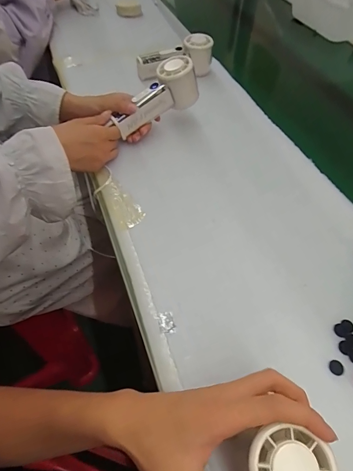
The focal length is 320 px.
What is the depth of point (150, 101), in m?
0.47
